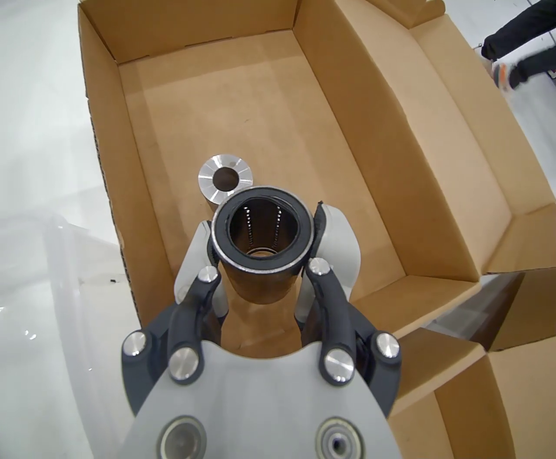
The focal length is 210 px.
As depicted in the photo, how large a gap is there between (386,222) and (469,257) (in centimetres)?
7.1

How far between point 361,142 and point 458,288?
0.141m

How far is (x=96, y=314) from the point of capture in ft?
0.538

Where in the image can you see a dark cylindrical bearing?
[260, 280]

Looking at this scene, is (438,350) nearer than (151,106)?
Yes

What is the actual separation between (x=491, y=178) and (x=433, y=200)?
0.180 m

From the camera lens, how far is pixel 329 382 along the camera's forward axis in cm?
5.3

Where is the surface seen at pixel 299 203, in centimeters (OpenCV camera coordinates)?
(1.5, -0.9, 11.1)

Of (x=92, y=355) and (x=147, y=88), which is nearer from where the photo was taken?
(x=92, y=355)

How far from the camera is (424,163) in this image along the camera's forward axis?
14.5 cm

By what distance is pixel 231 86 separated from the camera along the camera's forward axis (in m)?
0.211

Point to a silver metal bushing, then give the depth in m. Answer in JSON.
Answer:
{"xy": [226, 179], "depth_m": 0.148}

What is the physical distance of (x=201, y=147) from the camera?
19.6 cm

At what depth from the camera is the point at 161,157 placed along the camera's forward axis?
0.190m

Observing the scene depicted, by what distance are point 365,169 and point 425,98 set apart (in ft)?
0.284

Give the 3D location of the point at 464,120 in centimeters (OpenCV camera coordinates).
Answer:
(25.4, -13.2, 25.2)

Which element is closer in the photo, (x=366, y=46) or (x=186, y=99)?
(x=366, y=46)

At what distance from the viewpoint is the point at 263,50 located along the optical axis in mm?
223

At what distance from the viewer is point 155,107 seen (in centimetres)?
19.9
